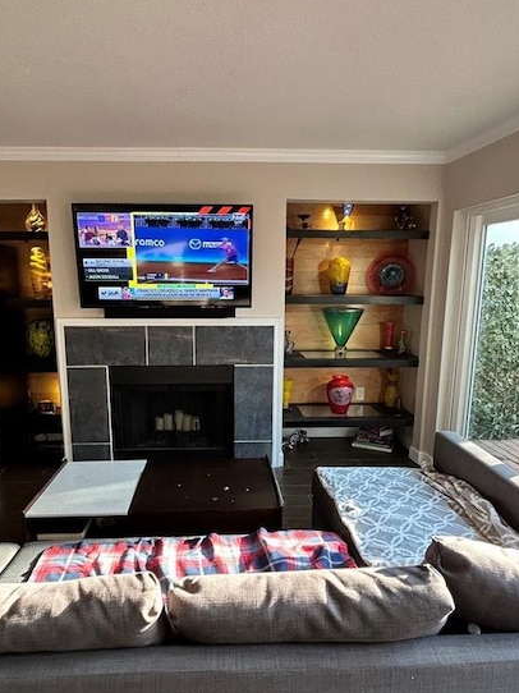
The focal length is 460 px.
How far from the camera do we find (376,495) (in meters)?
2.28

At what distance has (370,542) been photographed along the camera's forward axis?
6.23ft

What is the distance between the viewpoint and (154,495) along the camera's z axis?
2.39m

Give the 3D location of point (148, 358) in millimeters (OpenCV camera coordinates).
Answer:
(-867, 101, 3492)

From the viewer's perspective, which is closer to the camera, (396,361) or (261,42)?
(261,42)

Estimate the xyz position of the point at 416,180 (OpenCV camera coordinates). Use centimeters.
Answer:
(120, -128, 365)

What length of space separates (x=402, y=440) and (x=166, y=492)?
8.39 ft

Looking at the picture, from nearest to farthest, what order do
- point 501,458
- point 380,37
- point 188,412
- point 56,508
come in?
point 380,37 → point 56,508 → point 501,458 → point 188,412

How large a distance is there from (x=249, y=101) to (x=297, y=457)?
2.70 meters

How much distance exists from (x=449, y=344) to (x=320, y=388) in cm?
121

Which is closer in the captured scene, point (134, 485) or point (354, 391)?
point (134, 485)

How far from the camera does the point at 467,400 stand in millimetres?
3554

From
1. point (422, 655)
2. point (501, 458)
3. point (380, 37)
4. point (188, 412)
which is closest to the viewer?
point (422, 655)

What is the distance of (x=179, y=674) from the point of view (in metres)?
0.97

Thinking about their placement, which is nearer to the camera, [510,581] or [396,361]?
[510,581]

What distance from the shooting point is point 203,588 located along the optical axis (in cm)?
110

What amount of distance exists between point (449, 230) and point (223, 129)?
1.85 metres

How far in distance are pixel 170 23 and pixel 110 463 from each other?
2290mm

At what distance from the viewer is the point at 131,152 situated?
335 cm

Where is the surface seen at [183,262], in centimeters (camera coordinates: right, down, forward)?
(-58, -62, 342)

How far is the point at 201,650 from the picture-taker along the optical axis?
102 centimetres

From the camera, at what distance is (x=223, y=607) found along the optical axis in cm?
104

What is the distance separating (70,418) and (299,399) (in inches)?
79.6
